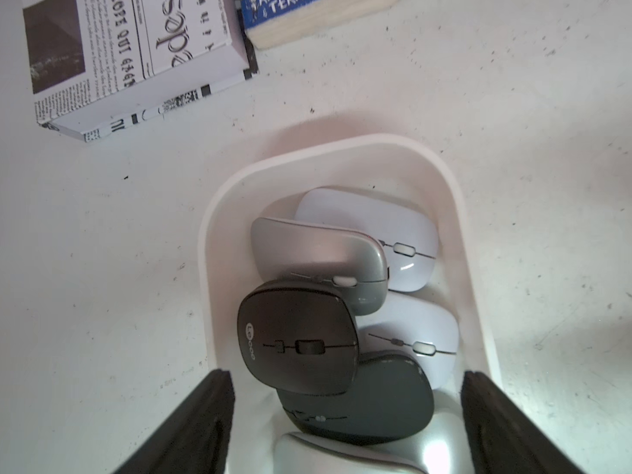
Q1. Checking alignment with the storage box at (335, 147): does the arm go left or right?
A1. left

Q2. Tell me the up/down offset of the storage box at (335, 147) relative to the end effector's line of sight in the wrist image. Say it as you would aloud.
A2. up: two inches

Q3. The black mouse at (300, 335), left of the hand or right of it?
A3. left

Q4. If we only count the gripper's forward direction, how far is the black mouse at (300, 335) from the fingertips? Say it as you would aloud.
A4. two inches

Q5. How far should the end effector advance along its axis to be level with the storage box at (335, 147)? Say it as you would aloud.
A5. four inches

